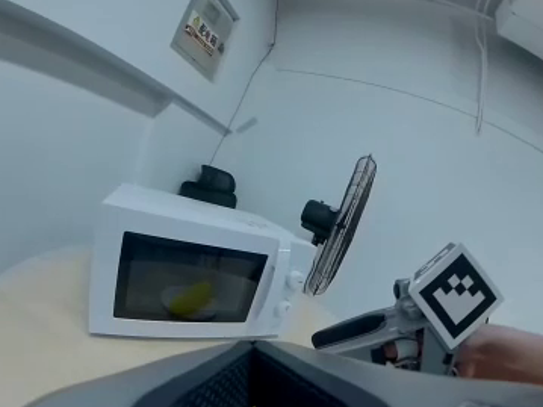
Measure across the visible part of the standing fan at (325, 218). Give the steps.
Physical size ≈ 30.1 cm
Endpoints: (302, 210), (355, 230)
Apparent size = √((355 - 302)² + (230 - 210)²) = 57 px
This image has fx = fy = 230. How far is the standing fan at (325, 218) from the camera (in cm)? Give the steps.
Depth = focal length × physical size / apparent size = 230 × 30.1 / 57 = 121.5 cm
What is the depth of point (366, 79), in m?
1.408
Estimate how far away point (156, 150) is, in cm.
128.2
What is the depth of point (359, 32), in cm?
137.8
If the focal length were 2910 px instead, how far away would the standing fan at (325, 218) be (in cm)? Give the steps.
Depth = focal length × physical size / apparent size = 2910 × 30.1 / 57 = 1536.7 cm
